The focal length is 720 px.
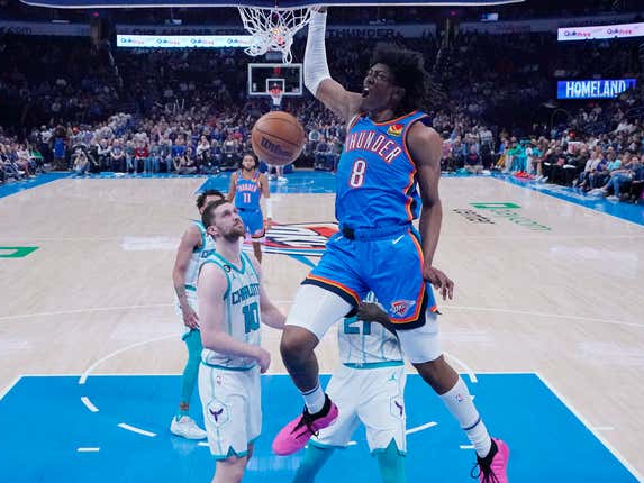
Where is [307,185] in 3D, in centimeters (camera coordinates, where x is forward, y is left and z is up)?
(1926, 39, 148)

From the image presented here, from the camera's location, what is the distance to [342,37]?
109 ft

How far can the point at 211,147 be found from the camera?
23978 mm

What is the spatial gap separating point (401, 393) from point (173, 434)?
178cm

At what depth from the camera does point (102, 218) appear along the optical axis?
43.9 feet

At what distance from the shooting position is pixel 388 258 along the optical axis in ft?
10.6

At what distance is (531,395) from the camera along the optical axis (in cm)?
495

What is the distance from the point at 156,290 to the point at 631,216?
9.71 meters

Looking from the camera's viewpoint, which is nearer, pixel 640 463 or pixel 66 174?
pixel 640 463

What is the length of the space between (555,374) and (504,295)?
2455 mm

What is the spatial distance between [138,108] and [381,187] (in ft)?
93.9

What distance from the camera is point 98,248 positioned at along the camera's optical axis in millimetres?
10449

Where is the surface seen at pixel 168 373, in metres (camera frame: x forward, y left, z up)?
(5.37, 1.14, -0.98)

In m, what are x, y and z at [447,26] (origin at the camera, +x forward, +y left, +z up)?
(33.13, -5.75, 9.83)

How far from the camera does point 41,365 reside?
5526mm

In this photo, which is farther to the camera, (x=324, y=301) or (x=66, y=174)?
(x=66, y=174)

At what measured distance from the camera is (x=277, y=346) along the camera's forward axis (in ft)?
19.8

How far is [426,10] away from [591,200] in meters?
20.5

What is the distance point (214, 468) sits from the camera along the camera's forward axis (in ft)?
12.9

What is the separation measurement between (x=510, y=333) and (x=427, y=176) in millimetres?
3507

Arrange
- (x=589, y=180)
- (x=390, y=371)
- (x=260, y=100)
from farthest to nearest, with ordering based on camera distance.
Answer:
(x=260, y=100)
(x=589, y=180)
(x=390, y=371)

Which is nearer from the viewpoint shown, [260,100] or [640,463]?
[640,463]

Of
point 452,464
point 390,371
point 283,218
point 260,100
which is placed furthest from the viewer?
point 260,100
